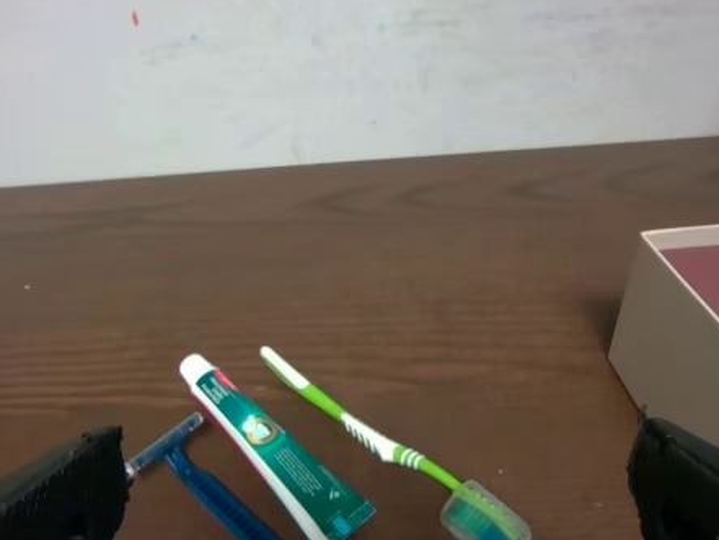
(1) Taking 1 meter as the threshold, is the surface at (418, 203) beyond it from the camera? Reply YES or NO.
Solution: NO
